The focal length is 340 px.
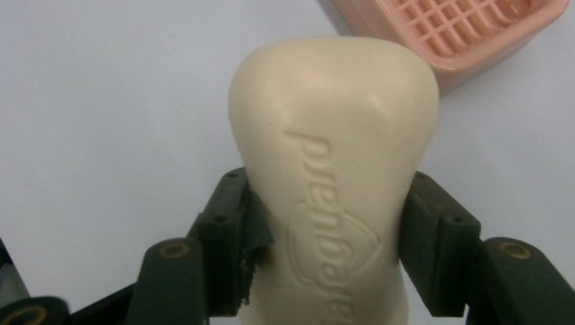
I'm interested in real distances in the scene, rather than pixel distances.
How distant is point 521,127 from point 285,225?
0.161 meters

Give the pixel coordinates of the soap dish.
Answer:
(460,20)

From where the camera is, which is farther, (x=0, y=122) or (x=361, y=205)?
(x=0, y=122)

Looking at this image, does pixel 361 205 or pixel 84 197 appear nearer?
pixel 361 205

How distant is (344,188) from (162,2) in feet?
0.537

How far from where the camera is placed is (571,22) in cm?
18.4

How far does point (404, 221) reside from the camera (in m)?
0.087

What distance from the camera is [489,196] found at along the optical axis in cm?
17.1

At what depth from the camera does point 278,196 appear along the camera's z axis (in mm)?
80

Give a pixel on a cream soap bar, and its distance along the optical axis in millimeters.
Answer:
[332, 174], 77 millimeters

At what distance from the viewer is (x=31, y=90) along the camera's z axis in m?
0.178

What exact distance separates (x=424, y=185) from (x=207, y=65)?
0.439 feet

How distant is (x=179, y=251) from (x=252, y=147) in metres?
0.029

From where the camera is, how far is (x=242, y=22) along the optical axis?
0.183m

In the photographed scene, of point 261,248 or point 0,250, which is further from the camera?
point 0,250

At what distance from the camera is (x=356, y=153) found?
0.076m

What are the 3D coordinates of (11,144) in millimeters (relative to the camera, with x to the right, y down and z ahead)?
(-143, -10, 174)

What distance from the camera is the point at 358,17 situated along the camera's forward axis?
0.170m

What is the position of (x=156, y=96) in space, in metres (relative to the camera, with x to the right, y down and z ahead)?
(-0.069, -0.035, 0.177)
